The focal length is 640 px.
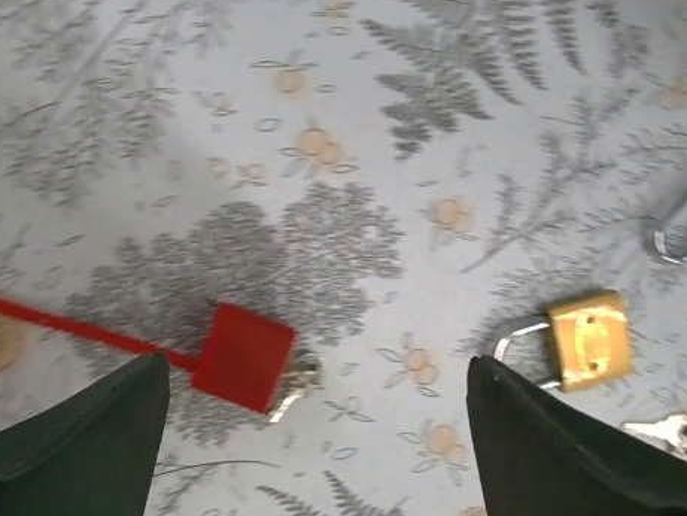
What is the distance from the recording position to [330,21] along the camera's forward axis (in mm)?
243

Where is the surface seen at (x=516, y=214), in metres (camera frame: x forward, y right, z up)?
(0.263, 0.070, 0.018)

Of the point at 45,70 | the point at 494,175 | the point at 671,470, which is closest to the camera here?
the point at 671,470

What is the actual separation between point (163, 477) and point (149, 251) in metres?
0.090

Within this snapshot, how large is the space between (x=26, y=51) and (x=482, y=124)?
17.1 cm

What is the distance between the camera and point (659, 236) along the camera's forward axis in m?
0.275

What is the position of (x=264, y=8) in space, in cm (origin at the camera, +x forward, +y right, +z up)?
(23.8, -2.9, 9.1)

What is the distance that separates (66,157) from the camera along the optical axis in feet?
0.757

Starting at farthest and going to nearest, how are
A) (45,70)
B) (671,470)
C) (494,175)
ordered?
1. (494,175)
2. (45,70)
3. (671,470)

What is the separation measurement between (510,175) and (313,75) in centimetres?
8.8

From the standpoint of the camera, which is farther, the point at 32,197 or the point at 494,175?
the point at 494,175

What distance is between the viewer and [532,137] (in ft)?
0.857

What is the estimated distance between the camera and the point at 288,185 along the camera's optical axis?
0.806 ft

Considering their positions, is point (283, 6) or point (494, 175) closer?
point (283, 6)

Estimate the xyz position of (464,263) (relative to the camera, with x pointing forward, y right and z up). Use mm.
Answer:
(261, 49, -2)

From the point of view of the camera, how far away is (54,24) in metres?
0.226

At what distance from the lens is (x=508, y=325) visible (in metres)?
0.267

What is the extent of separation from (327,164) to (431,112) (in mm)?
46

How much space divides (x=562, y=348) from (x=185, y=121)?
0.172m

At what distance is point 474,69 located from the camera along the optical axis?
0.834 ft

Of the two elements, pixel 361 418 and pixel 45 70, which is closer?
pixel 45 70

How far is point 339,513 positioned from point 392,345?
7.4 cm

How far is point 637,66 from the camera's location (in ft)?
0.872
